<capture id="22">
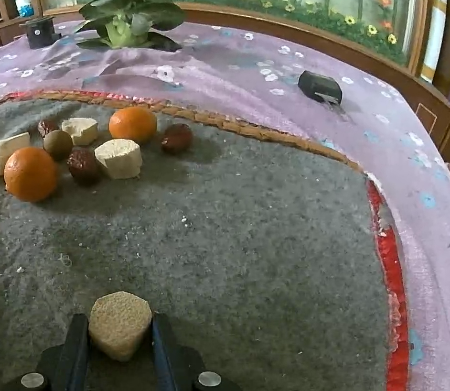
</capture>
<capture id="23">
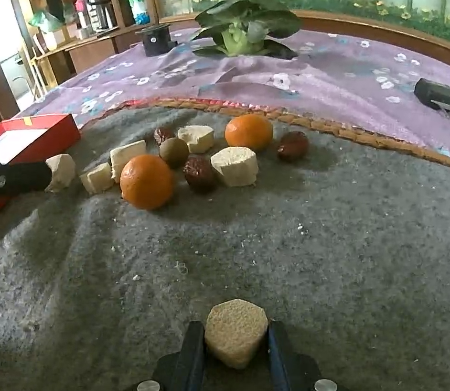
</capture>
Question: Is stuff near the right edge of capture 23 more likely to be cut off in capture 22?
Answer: No.

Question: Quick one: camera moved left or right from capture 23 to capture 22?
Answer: Right.

